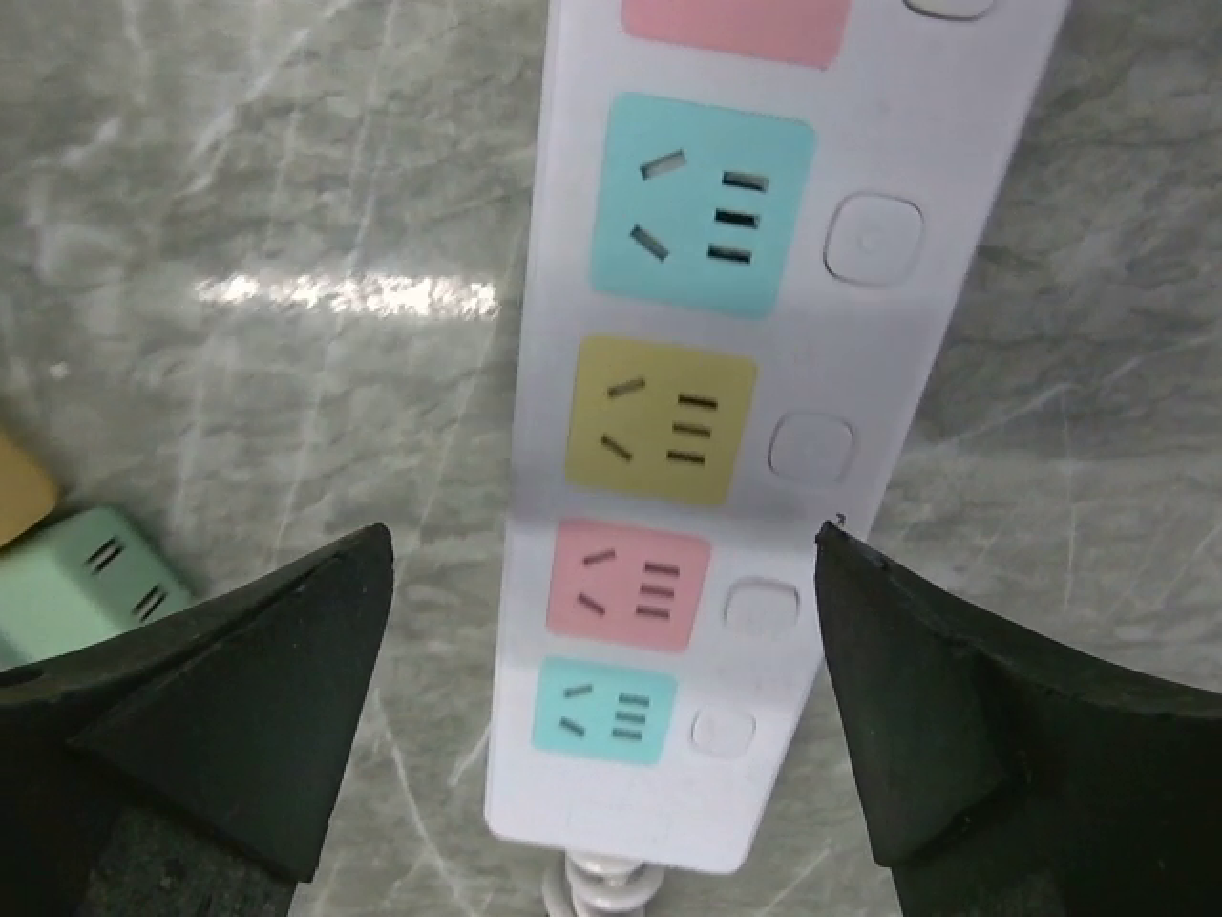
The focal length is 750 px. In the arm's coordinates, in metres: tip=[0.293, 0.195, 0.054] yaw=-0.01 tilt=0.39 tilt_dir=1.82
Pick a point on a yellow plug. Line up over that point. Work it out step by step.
Yellow plug: at (27, 488)
Spot straight below the gripper: (607, 513)
Error right in the picture ≈ -0.160 m
Error up in the picture ≈ -0.016 m, ignoring height (the point only appears above the landing spot because of the viewpoint)
Picture right, in the arm's axes = (cos(yaw), sin(yaw)) = (cos(-0.01), sin(-0.01)) = (1.000, -0.010)
Picture up, in the arm's axes = (-sin(yaw), cos(yaw)) = (0.010, 1.000)
Move = error right * picture right + error up * picture up = -0.160 * (1.000, -0.010) + (-0.016) * (0.010, 1.000) = (-0.160, -0.014) m
New position = tip + move = (0.293, 0.195) + (-0.160, -0.014) = (0.133, 0.181) m
Distance to move = sqrt((-0.160)^2 + (-0.014)^2) = 0.161 m
Lined up before moving (within 0.02 m)? 0.161 >= 0.02, so no
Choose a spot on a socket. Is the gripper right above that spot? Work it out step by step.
Socket: at (701, 186)
Spot straight below the gripper: (607, 513)
Error right in the picture ≈ 0.016 m
Error up in the picture ≈ 0.067 m
Picture right, in the arm's axes = (cos(yaw), sin(yaw)) = (cos(-0.01), sin(-0.01)) = (1.000, -0.010)
Picture up, in the arm's axes = (-sin(yaw), cos(yaw)) = (0.010, 1.000)
Move = error right * picture right + error up * picture up = 0.016 * (1.000, -0.010) + 0.067 * (0.010, 1.000) = (0.017, 0.067) m
New position = tip + move = (0.293, 0.195) + (0.017, 0.067) = (0.310, 0.262) m
Distance to move = sqrt(0.017^2 + 0.067^2) = 0.069 m
Lined up (within 0.02 m)? 0.069 >= 0.02, so no
